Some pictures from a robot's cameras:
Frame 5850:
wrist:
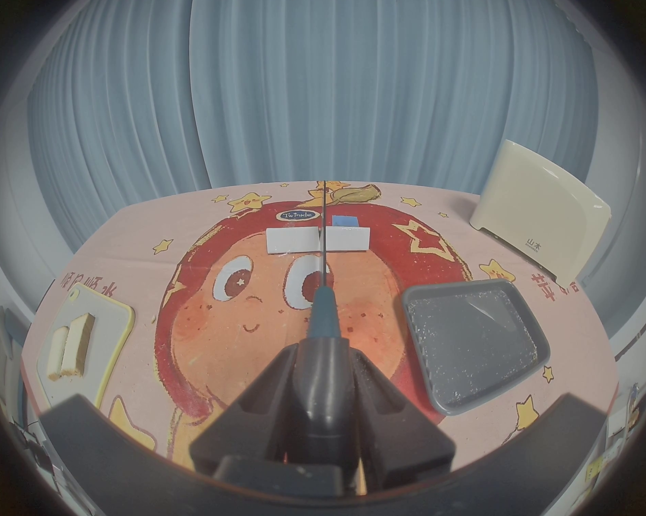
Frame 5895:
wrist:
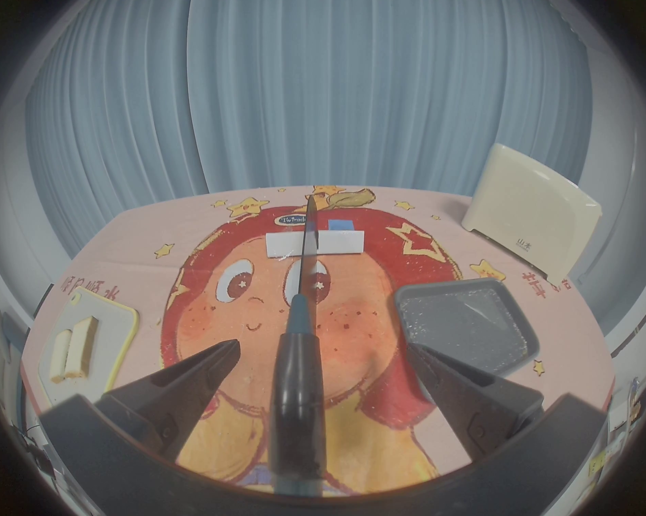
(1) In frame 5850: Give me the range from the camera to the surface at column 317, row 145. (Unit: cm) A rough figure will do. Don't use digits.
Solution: seventy-four centimetres
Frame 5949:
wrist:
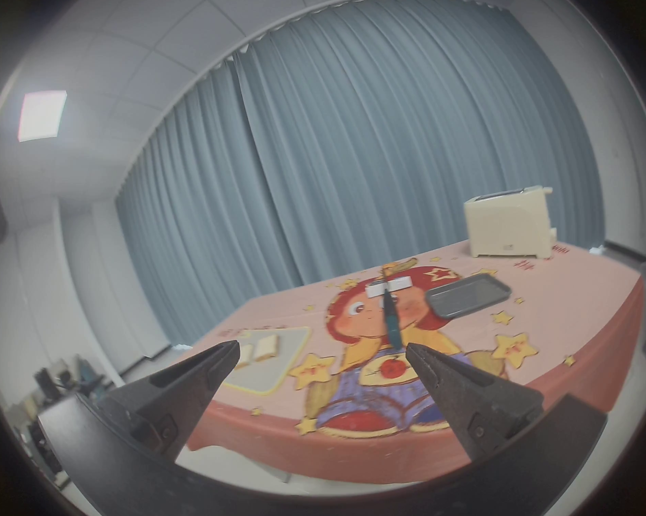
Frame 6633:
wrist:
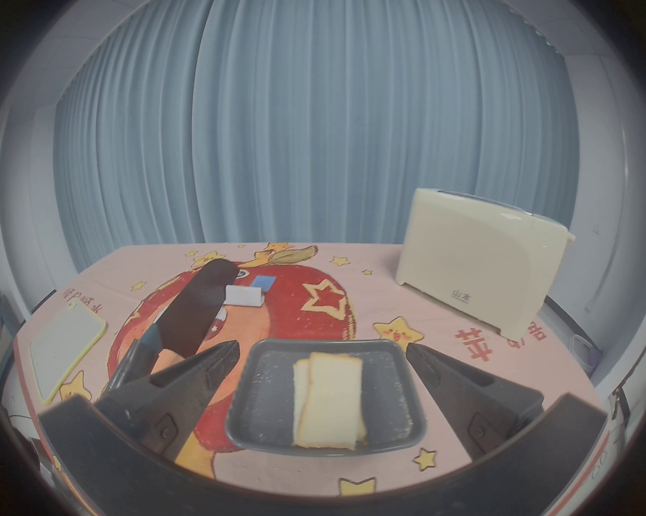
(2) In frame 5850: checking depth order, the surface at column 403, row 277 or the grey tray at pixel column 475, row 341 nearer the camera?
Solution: the grey tray at pixel column 475, row 341
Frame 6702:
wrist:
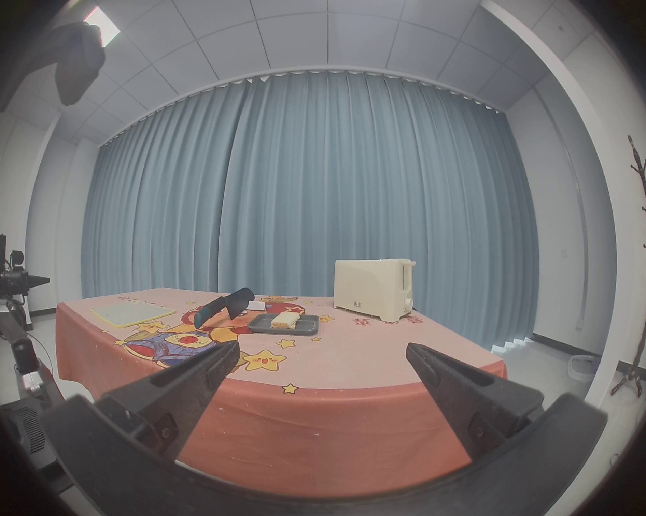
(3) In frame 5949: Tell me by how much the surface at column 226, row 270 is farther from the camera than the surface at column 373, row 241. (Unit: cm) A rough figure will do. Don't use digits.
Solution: forty centimetres
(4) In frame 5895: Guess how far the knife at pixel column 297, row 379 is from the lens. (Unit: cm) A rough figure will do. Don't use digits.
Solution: six centimetres
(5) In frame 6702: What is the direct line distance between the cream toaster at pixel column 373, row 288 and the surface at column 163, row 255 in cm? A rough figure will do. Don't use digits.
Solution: one hundred eighty-two centimetres
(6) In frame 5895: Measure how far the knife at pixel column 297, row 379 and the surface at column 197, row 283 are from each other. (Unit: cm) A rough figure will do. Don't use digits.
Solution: eighteen centimetres
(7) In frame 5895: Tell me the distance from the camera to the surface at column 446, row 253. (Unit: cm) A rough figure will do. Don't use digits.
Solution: twenty-two centimetres
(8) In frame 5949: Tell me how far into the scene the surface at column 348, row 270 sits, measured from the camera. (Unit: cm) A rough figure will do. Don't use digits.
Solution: one hundred twenty-five centimetres
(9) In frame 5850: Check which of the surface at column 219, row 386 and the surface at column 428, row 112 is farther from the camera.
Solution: the surface at column 428, row 112
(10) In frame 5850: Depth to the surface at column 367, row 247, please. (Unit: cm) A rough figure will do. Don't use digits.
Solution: twenty centimetres
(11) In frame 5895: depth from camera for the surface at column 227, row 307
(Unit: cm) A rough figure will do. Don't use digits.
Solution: sixteen centimetres
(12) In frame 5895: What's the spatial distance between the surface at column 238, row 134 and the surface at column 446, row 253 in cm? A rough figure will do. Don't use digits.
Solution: ninety-three centimetres
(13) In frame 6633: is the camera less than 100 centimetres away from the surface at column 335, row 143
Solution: yes
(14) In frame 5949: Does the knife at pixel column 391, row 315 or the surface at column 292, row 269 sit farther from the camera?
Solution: the surface at column 292, row 269
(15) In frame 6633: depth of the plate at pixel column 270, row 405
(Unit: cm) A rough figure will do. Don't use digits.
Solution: twelve centimetres
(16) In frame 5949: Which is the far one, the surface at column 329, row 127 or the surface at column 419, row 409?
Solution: the surface at column 329, row 127
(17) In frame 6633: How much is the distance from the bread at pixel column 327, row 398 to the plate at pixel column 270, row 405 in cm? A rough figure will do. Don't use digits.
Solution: five centimetres
